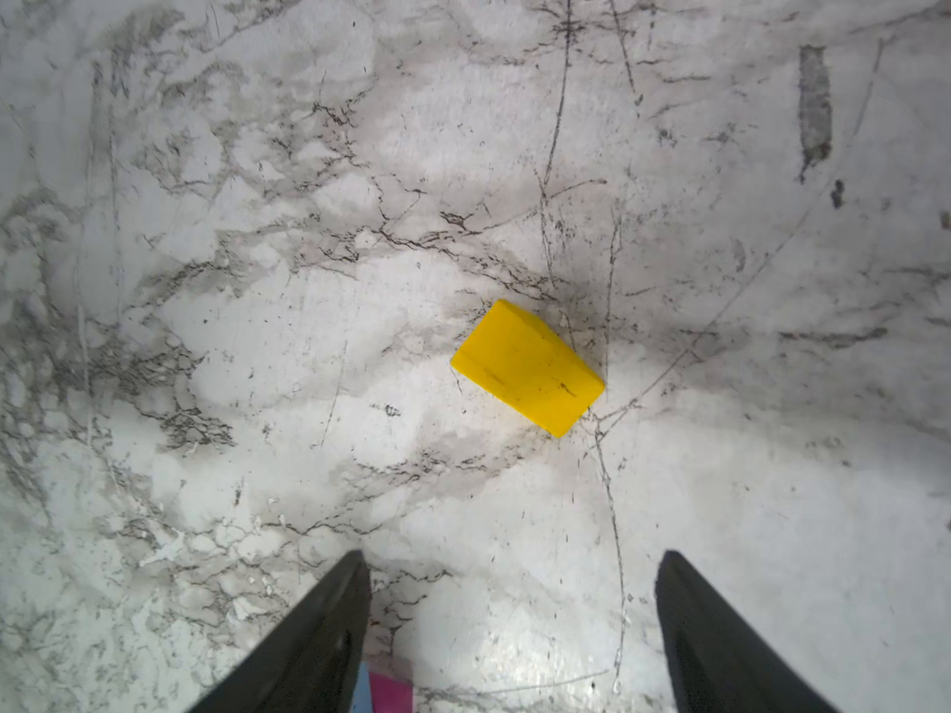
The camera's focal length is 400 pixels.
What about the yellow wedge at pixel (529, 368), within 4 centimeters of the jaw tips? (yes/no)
no
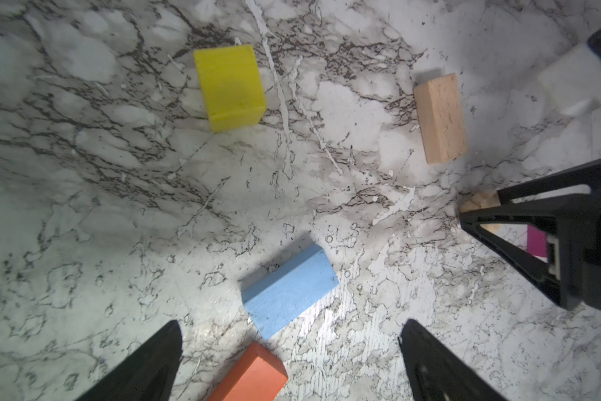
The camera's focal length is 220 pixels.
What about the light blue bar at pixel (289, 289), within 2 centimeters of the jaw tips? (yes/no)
no
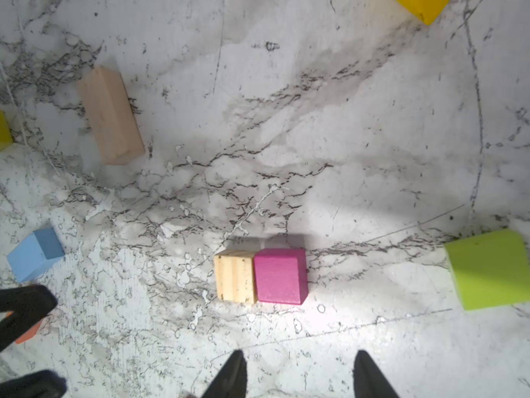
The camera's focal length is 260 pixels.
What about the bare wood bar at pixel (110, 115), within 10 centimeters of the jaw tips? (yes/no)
no
